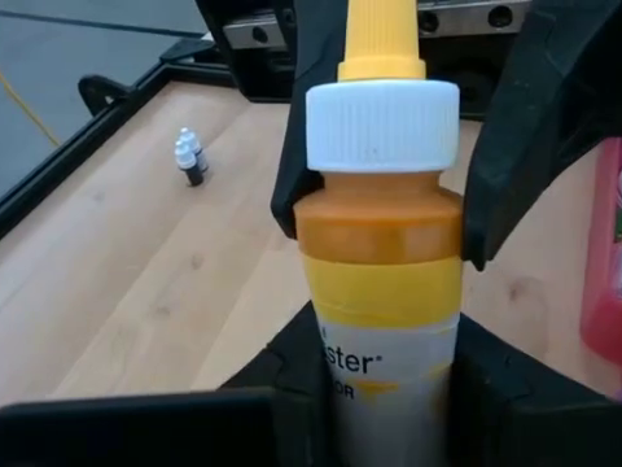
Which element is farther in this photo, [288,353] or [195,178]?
[195,178]

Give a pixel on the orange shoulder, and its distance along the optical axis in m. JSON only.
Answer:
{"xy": [376, 226], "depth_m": 0.064}

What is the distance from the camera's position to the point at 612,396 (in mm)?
255

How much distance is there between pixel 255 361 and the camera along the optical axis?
2.80 inches

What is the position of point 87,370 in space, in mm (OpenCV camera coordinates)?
(-162, 100, 313)

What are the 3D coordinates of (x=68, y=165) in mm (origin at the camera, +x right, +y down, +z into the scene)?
(-260, -73, 467)

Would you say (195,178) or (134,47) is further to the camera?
(134,47)

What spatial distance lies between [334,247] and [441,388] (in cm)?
3.2

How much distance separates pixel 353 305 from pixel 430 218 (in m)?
0.019

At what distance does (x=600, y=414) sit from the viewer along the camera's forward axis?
38 millimetres

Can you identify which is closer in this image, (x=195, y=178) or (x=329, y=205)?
(x=329, y=205)

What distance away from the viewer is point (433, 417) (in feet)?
0.237

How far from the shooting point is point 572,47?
0.072 meters

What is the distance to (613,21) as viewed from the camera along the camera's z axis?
73 millimetres

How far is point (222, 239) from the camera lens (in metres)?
0.383

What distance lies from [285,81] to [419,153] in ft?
0.396

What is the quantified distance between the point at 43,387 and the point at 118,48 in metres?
2.767

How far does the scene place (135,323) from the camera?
1.097 feet
